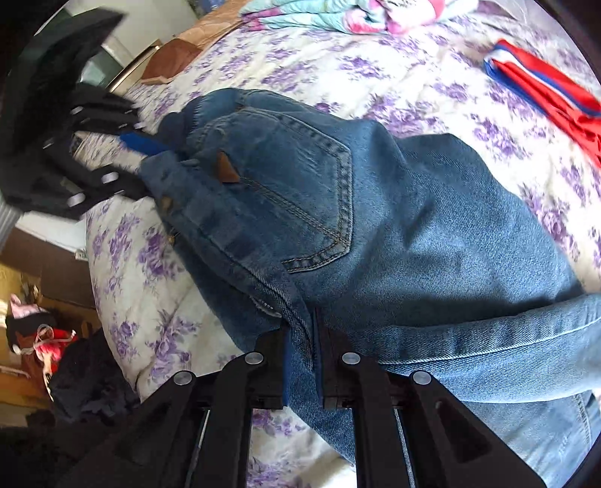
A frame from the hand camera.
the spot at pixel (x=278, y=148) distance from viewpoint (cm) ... 13.4
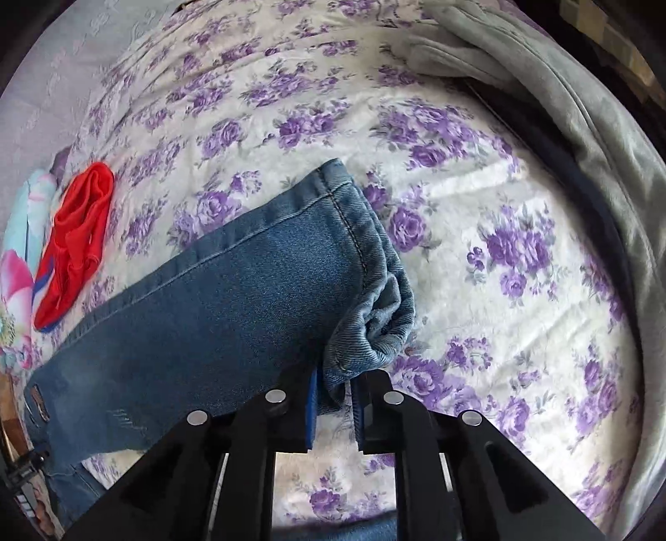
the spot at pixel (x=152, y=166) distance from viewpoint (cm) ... 18.8
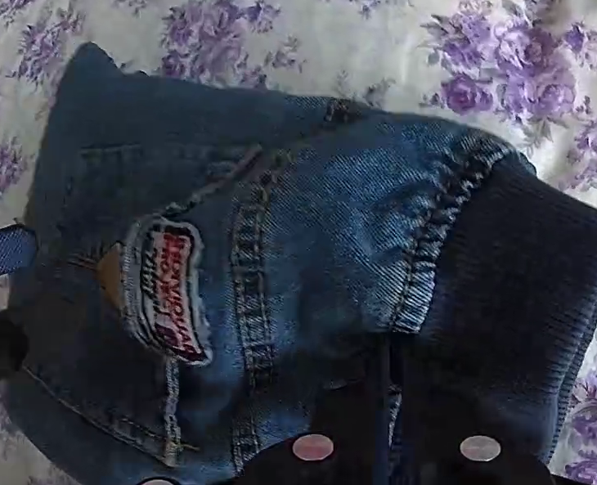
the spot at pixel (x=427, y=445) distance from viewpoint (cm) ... 7.6
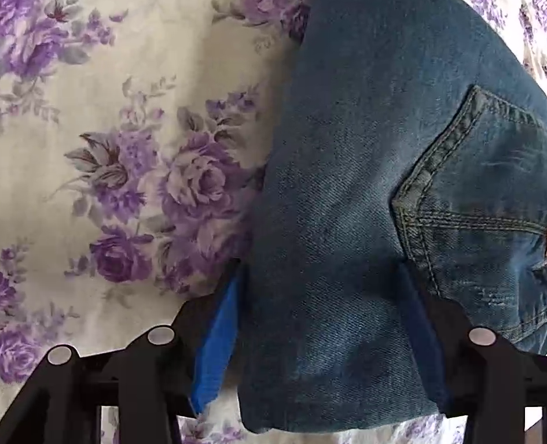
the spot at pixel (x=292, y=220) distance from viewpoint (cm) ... 10.6
